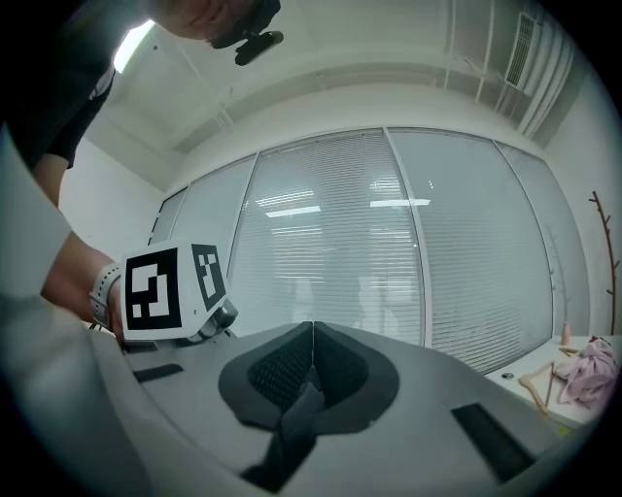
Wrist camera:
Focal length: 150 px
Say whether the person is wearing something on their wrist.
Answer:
Yes, a light-coloured band
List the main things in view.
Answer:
Gripper, marker cube, person's arm, window blinds, table, hanger, pink cloth, coat stand
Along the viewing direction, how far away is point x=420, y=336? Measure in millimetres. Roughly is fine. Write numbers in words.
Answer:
five hundred one millimetres
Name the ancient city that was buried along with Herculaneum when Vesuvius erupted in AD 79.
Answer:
The city was Pompeii.
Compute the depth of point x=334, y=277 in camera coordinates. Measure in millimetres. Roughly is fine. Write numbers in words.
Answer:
six hundred eighty-nine millimetres
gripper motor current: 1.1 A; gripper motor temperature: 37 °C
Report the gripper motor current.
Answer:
1.1 A
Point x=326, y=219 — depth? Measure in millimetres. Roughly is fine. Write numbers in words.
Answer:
seven hundred ninety-three millimetres
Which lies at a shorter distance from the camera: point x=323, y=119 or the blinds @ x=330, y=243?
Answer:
the blinds @ x=330, y=243
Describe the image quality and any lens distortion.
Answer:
The photo is a little soft, with strong fisheye distortion and dark corners.
